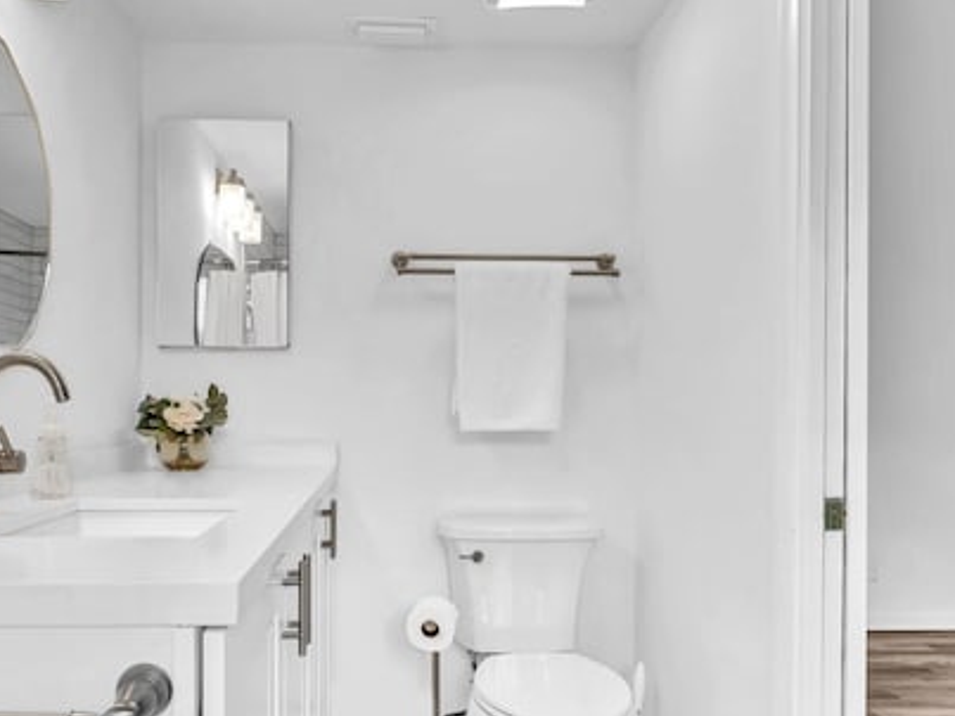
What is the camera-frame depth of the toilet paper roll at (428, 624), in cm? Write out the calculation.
Opposite edges: (431, 595), (431, 653)
True size across the view ≈ 15.1 cm
Apparent size = 653 − 595 = 58 px
Focal length ≈ 930 px
Depth = focal length × true size ÷ apparent size = 930 × 15.1 ÷ 58 = 242.1 cm
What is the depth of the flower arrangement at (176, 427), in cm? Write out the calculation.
Opposite edges: (135, 423), (226, 423)
True size across the view ≈ 24.2 cm
Apparent size = 226 − 135 = 91 px
Depth = focal length × true size ÷ apparent size = 930 × 24.2 ÷ 91 = 247.3 cm
